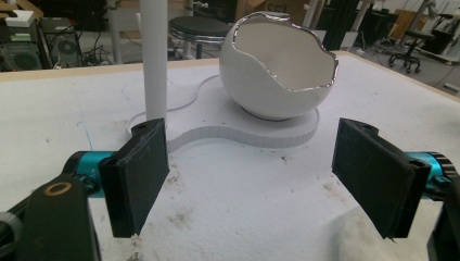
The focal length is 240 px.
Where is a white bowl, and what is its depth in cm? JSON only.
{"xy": [278, 66], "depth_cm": 32.5}
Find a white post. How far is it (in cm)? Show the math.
Location: (155, 49)
Edges: (143, 60), (166, 59)
Size in the image = √((166 - 143)² + (60 - 59)²) = 23 px
Actual size ≈ 1.8 cm
Depth = focal length × actual size / size in the image = 240 × 1.8 / 23 = 18.8 cm
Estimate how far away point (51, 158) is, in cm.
20.3
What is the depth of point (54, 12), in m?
2.050
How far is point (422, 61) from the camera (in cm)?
342.7
